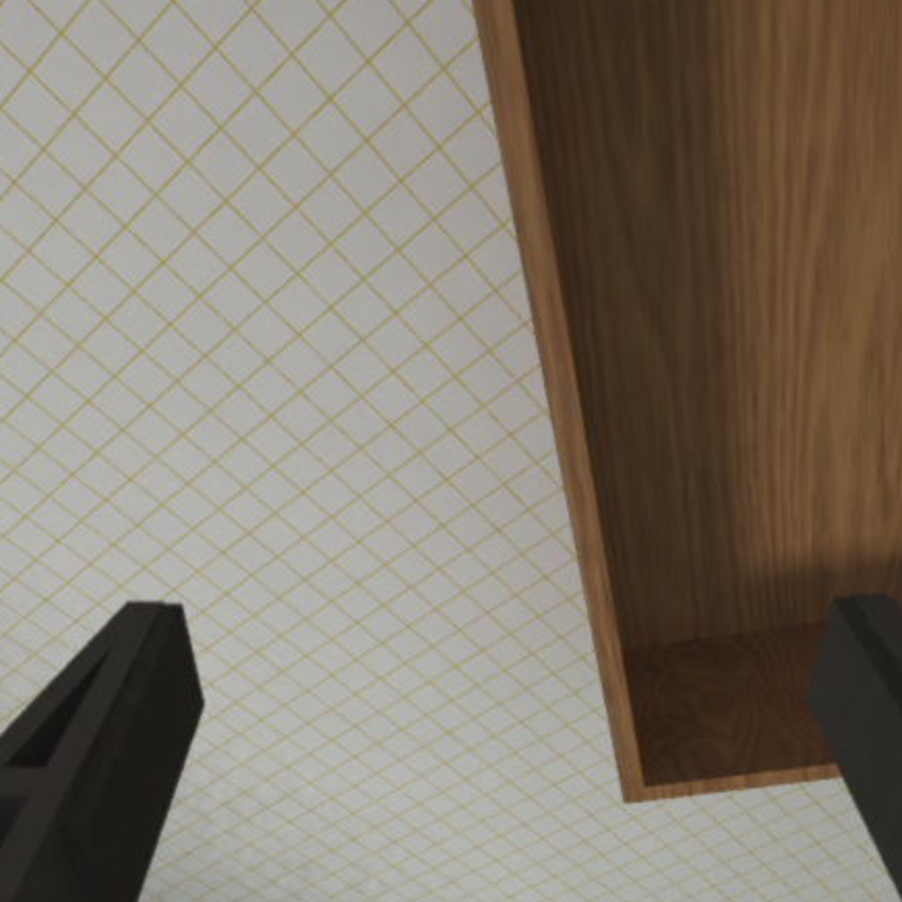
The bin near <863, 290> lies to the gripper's right.
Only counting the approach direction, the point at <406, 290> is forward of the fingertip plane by 168 mm.
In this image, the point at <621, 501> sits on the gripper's right.
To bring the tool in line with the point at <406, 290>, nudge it left.
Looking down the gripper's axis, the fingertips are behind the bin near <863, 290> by 161 mm.
